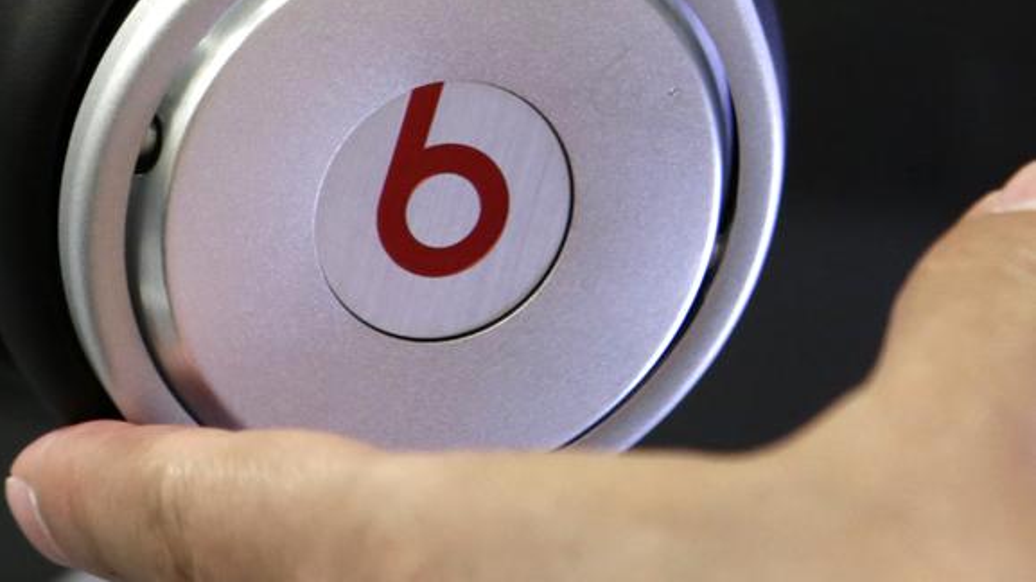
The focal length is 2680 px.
Sanity check: how long is the red beats logo really?
A. 6.3 centimetres B. 3.6 centimetres C. 2.1 centimetres
-> C. 2.1 centimetres
Give your best guess for how wide the red beats logo is. [centimetres]
-> 1.4 centimetres.
Estimate the true distance between the silver ear cup @ (338, 151) and the red beats logo @ (424, 169). [centimetres]
-> 1.1 centimetres.
Please tell me the depth of the black ear cushion @ (94, 6) as seen from the camera.
A. 127.3 centimetres B. 60.2 centimetres C. 13.5 centimetres D. 28.5 centimetres
-> D. 28.5 centimetres
Report the depth value at the silver ear cup @ (338, 151).
A. 6.6 centimetres B. 13.8 centimetres C. 28.6 centimetres
-> C. 28.6 centimetres
At what distance from the camera does the red beats logo appear?
A. 29.1 centimetres B. 13.4 centimetres
-> A. 29.1 centimetres
